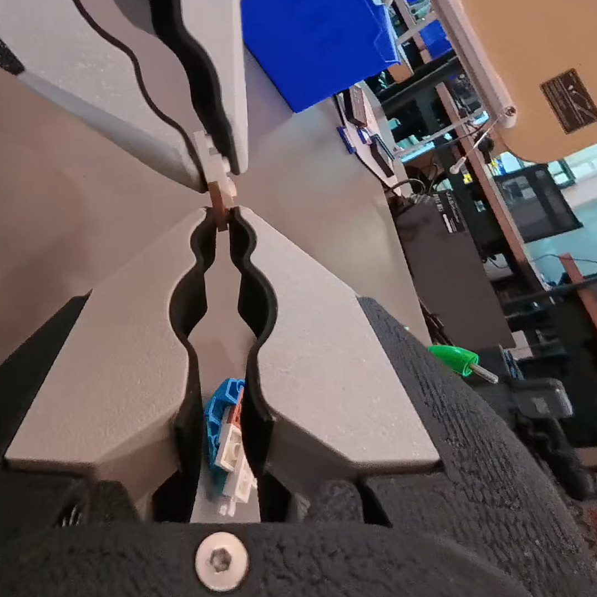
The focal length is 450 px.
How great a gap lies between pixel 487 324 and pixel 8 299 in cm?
60.2

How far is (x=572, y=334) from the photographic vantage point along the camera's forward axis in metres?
1.649

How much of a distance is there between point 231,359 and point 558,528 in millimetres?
167

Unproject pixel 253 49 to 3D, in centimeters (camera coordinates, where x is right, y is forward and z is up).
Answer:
(-4.3, 38.4, 22.8)

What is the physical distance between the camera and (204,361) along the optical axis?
0.202 meters

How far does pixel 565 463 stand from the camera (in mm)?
2202

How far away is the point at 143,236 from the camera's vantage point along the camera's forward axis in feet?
0.633

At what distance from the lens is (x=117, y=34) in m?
0.226

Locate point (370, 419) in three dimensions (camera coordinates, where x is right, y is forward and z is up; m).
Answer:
(0.010, 0.075, -0.018)

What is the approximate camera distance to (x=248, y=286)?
0.104 m

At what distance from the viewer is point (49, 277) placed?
145mm

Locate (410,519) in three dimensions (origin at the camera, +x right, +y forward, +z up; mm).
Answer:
(13, 64, -28)

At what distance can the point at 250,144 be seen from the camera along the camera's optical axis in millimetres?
322

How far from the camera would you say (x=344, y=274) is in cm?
38.8
